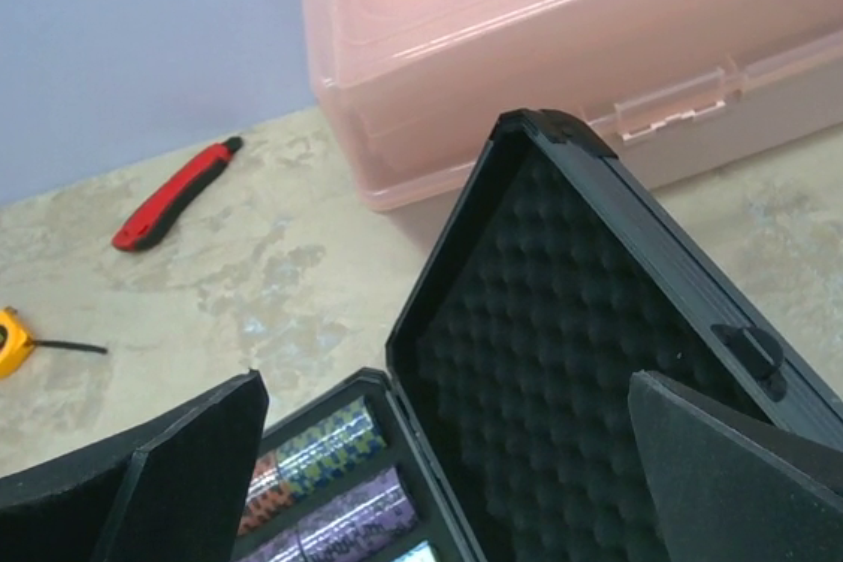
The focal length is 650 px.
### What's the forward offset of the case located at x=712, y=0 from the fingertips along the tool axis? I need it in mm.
269 millimeters.

